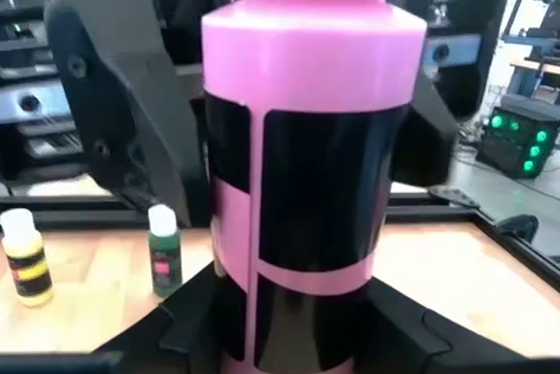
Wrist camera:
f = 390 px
<question>To extend this photo's scene beyond the bottle near (21,242), continuing away from the gripper, should I add canvas on the left or right edge?</question>
<answer>left</answer>
<question>If the gripper shifted slightly left, as seen from its camera, would its distance to the white cap near (17,219) become larger or smaller?</question>
<answer>smaller</answer>
<question>Pushing it away from the image centre, which direction does the white cap near (17,219) go: left or right?</question>
<answer>left</answer>
